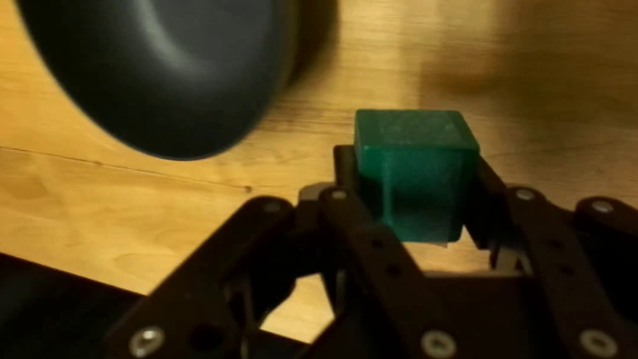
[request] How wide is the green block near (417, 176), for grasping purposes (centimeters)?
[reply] About 3.8 cm.
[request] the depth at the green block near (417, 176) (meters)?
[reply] About 0.142 m.
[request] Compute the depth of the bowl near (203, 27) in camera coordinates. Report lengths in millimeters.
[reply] About 299 mm.
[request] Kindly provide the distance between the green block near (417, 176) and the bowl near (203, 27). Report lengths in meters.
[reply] About 0.216 m.
